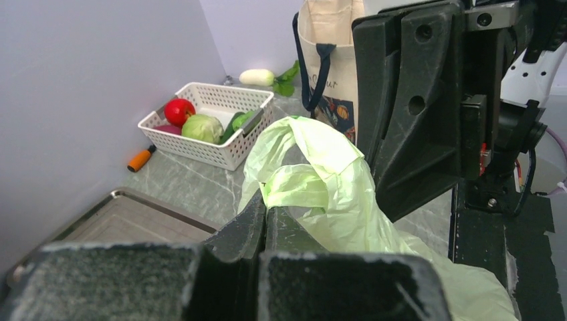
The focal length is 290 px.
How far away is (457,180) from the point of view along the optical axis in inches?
6.72

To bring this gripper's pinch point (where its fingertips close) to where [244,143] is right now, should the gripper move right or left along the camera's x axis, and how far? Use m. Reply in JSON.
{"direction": "left", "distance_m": 0.079}

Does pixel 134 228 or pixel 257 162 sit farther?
pixel 134 228

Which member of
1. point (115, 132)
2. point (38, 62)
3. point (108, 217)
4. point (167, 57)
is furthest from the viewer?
point (167, 57)

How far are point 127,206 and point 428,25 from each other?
2.171 ft

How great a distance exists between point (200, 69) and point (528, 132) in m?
0.810

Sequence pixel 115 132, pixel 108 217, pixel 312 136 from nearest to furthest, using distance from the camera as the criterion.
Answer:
pixel 312 136 < pixel 108 217 < pixel 115 132

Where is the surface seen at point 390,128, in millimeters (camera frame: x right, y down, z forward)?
(57, -18, 151)

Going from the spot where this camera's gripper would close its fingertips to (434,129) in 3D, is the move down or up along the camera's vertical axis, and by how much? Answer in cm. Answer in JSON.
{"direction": "up", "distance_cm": 3.6}

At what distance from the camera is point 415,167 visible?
159 millimetres

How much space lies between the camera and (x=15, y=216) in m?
0.537

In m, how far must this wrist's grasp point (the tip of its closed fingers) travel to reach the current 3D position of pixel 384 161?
0.062

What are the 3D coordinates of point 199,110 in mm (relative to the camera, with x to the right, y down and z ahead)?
(-248, -156, 862)

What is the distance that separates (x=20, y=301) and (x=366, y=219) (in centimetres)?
12.2

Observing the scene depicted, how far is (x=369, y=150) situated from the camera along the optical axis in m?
0.159

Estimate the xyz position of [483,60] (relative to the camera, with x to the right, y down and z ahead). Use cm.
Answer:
(10.1, -5.2, 14.5)

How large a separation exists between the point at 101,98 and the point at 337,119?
20.61 inches

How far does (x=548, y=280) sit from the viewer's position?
371 millimetres

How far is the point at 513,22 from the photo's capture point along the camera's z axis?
0.123 meters

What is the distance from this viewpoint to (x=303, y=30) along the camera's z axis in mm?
554

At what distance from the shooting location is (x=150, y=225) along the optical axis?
0.577m

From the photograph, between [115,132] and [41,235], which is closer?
[41,235]

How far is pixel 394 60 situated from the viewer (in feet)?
0.494

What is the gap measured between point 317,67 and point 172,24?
515mm

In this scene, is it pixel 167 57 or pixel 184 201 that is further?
pixel 167 57

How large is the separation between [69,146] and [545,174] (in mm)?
902

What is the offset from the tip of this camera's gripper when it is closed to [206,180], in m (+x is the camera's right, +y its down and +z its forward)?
(-0.164, 0.024, 0.494)
